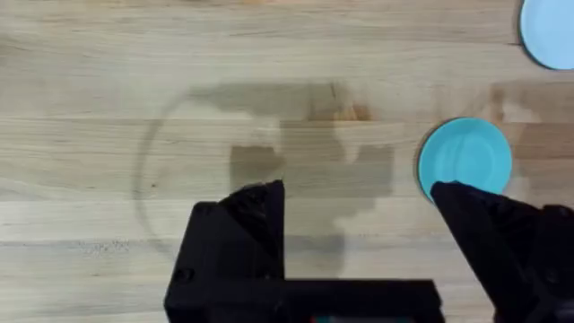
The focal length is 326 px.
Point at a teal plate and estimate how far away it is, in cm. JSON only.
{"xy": [465, 157], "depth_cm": 39.3}
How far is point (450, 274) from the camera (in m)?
0.42
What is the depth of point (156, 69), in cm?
36.0
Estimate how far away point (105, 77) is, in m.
0.36
